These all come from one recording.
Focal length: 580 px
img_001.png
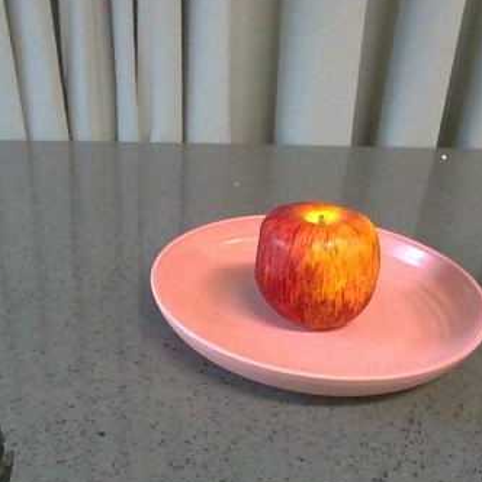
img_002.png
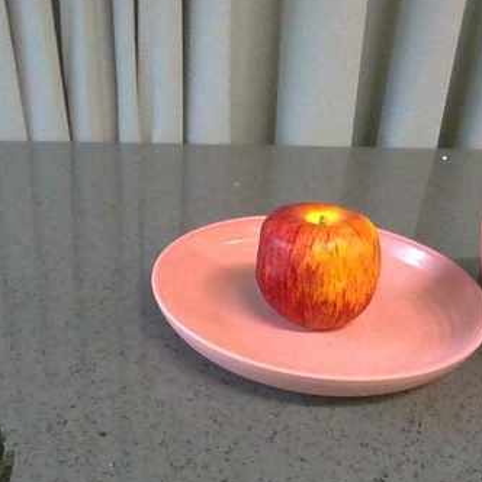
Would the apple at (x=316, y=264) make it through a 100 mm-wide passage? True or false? true
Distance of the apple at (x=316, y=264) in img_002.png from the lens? about 293 mm
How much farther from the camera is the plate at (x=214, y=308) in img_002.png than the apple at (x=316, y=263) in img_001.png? 59 mm
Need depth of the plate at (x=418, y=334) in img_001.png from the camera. about 329 mm
